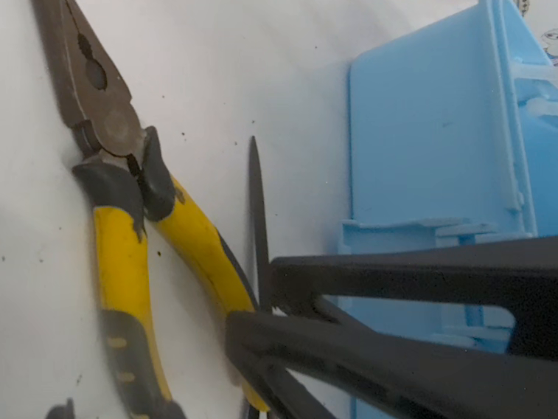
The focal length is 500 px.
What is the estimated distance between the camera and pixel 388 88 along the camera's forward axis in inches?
10.87

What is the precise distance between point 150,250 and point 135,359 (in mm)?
35

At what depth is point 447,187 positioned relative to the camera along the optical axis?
0.244m

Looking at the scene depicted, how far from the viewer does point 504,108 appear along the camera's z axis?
23.7cm

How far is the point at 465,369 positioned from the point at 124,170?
89mm

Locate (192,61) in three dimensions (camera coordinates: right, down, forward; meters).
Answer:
(-0.033, -0.054, 0.190)

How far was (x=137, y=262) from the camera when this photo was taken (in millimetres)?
138

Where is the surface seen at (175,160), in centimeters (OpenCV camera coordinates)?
(-3.7, -1.6, 17.6)

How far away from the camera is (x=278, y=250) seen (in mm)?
219

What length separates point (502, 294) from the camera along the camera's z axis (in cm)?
14.2

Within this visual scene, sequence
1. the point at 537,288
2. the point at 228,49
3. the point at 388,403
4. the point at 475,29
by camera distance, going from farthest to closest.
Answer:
the point at 475,29
the point at 228,49
the point at 537,288
the point at 388,403

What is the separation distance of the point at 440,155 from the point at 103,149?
162 mm

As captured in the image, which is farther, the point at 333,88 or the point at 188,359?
the point at 333,88

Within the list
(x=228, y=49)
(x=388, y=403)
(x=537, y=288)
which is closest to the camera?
(x=388, y=403)

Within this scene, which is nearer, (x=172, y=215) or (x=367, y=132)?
(x=172, y=215)

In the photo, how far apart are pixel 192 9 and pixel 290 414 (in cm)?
13.9

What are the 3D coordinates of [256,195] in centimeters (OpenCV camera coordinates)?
(-1.0, -0.6, 21.0)

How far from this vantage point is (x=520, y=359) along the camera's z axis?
114 mm

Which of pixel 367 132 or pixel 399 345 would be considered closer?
pixel 399 345

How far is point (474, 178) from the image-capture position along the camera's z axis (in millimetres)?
237

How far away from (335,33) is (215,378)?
0.194m

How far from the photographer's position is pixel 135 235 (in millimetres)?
138
